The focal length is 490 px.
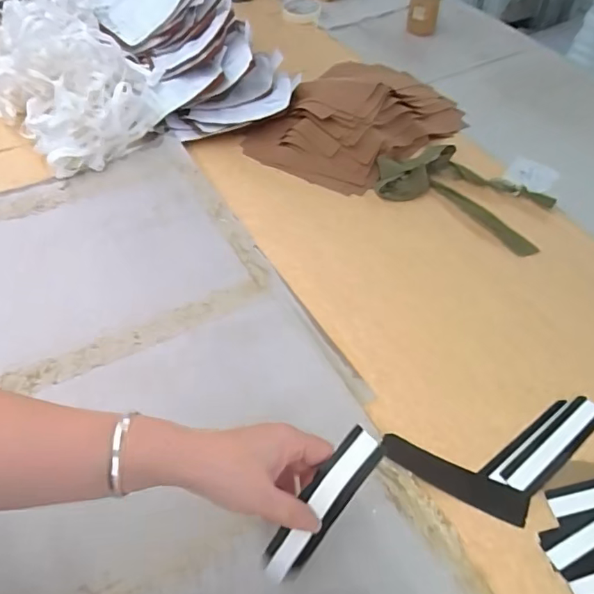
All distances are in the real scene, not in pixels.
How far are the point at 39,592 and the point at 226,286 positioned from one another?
1.177ft

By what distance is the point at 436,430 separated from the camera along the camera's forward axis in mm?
494

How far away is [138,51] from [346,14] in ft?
1.647

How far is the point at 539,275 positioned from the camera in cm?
62.3

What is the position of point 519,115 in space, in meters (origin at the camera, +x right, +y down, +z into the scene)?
(0.428, -0.348, 0.938)

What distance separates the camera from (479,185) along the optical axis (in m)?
0.735

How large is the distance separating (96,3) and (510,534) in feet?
3.376

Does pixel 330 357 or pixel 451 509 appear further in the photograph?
pixel 330 357

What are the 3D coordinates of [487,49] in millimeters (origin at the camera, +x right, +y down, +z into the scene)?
(374, -486, 962)

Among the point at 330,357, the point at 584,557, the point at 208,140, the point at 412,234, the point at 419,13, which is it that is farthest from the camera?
the point at 419,13

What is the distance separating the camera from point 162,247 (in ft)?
2.189

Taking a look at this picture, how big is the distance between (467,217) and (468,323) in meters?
0.182

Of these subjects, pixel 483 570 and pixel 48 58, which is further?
pixel 48 58

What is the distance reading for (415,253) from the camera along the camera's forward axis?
0.641 m

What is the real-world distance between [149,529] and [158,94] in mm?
658

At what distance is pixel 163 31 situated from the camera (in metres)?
0.872

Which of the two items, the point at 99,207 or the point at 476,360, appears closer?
the point at 476,360

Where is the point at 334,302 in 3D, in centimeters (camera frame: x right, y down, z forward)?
(4.6, 0.6, 60.7)

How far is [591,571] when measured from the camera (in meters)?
0.408

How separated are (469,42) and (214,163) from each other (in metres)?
0.586

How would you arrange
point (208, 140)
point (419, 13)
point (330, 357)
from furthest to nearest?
point (419, 13) > point (208, 140) > point (330, 357)

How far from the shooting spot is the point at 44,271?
62.9 centimetres

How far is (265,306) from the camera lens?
598 mm
